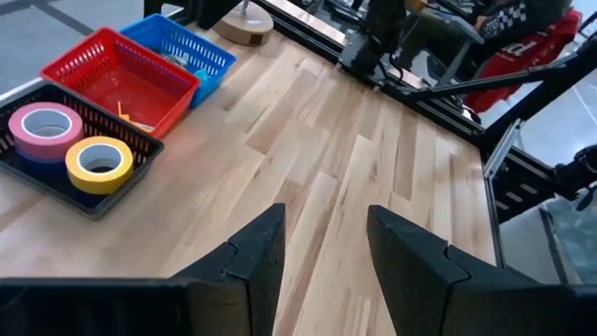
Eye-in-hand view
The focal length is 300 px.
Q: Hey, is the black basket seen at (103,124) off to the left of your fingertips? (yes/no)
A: Yes.
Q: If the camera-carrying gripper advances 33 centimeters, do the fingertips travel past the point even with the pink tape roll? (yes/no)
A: Yes.
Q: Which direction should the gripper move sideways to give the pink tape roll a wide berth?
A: Right.
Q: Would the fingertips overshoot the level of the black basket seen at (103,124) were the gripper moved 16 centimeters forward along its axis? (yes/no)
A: No.
